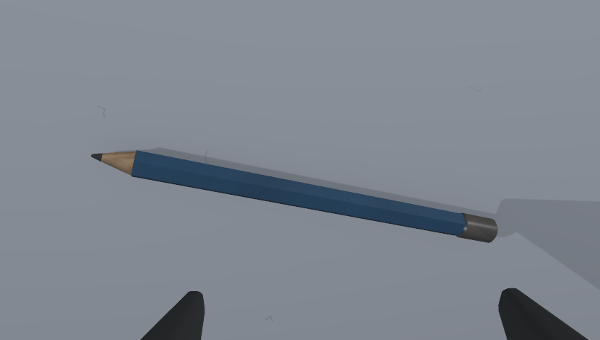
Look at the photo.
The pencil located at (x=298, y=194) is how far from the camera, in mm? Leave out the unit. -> 178
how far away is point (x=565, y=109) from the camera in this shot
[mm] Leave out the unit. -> 192
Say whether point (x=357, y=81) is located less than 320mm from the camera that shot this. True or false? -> true
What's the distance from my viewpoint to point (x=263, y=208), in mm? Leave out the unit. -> 188
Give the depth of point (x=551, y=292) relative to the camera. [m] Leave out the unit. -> 0.224
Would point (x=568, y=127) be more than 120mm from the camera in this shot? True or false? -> true
